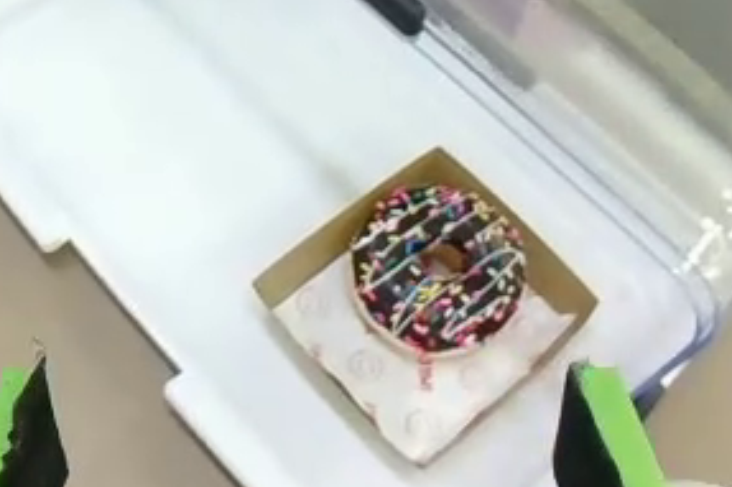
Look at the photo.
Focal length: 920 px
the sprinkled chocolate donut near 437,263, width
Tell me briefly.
9.4 cm or so.
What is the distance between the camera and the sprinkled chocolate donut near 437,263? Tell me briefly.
That's 48.9 cm.
